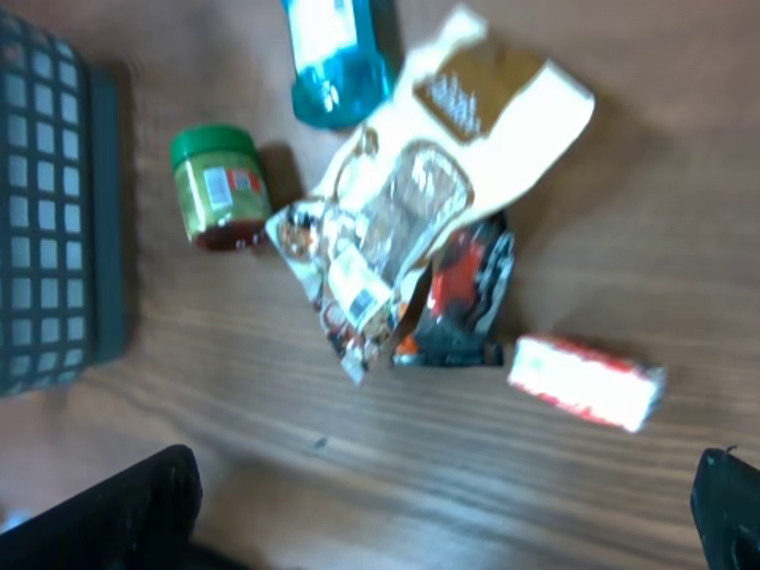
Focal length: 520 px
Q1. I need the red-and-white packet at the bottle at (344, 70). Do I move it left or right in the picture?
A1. left

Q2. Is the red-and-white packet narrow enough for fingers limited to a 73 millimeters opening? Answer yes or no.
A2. yes

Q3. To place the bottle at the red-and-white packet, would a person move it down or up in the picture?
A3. down

